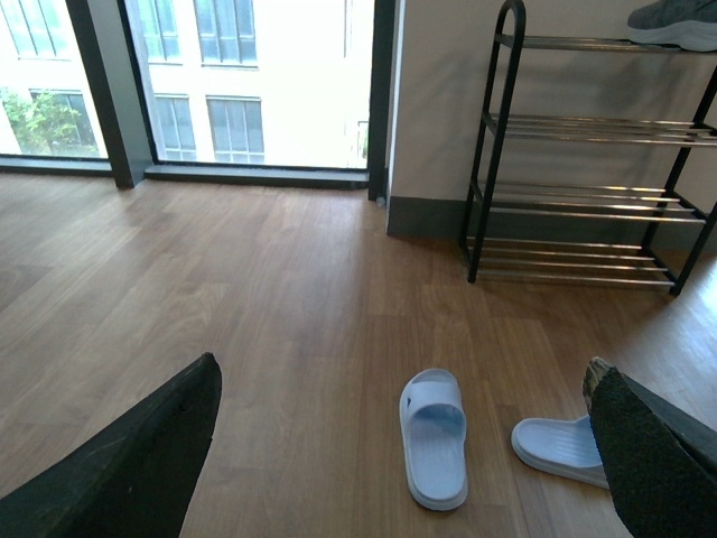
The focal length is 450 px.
Of the two, the point at (239, 266) and the point at (351, 205), the one nearest the camera is the point at (239, 266).
The distance from the camera to the point at (492, 298) is 1.01 m.
The z-distance from the camera to the point at (206, 231) is 1.29 m.
The distance between the lens and the point at (48, 129) is 1.76 m.
In camera coordinates, the point at (183, 258) has a depth of 1.15 m.
The camera is separated from the point at (131, 206) by 1.43 m.
As the crow flies, the point at (351, 205) to the point at (131, 206) is 0.71 m.
